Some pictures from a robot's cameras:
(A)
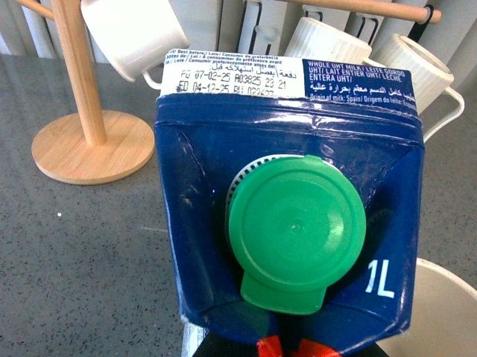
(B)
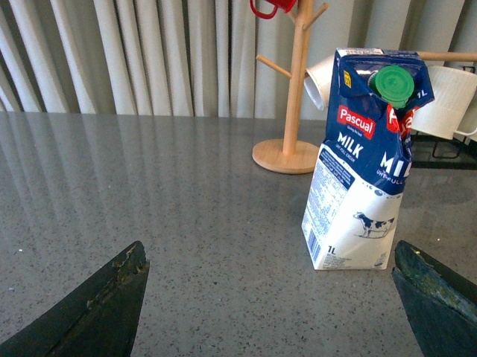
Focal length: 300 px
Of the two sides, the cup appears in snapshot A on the left.
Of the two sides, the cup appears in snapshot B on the right.
